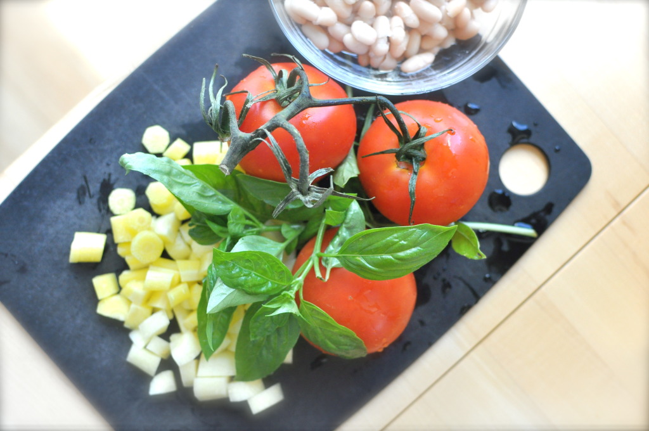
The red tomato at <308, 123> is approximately 7.2 centimetres in width.
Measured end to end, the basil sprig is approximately 19.9 centimetres.
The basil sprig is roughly 10.5 centimetres across.
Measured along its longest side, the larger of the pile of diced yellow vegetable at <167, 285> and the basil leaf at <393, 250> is the pile of diced yellow vegetable.
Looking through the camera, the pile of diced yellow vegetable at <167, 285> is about 38.3 centimetres away.
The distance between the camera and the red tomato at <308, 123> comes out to 32.5 centimetres.
